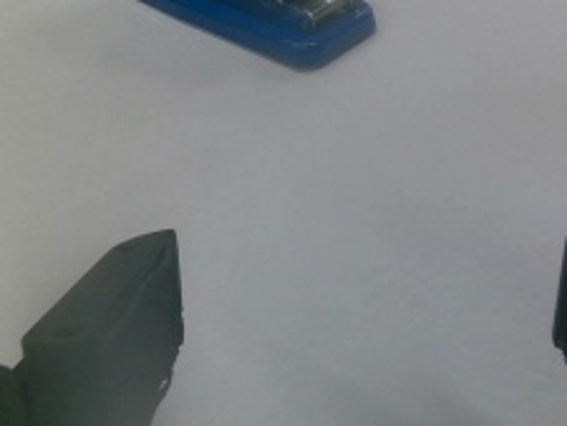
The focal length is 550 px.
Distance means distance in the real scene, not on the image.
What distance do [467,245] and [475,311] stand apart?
23 millimetres

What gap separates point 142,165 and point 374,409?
0.399ft

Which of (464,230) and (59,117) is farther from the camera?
(59,117)

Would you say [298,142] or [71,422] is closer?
[71,422]

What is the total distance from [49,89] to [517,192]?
7.69 inches

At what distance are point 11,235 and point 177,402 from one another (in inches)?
3.47

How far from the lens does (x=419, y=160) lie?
0.620 ft

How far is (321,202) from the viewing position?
0.180 metres

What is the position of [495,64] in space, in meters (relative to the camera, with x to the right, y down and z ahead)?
(0.088, -0.062, 0.223)

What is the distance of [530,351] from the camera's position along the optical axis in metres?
0.136

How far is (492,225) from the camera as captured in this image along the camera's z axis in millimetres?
166

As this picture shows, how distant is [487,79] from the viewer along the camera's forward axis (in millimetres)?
216

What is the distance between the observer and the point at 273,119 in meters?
0.213

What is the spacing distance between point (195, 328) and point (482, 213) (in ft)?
0.310

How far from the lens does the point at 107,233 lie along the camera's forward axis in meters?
0.181

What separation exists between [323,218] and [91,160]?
0.092 m

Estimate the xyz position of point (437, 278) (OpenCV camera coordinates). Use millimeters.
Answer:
(44, 19, 155)

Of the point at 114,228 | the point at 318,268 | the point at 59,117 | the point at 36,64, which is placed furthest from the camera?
the point at 36,64

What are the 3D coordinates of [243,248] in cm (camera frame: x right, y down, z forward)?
(-1.2, 1.1, 17.1)

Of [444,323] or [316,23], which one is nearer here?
[444,323]

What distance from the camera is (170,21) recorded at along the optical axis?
274 mm

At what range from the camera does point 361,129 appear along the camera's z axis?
0.668 feet

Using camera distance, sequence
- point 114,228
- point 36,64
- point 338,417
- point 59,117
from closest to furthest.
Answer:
point 338,417 < point 114,228 < point 59,117 < point 36,64
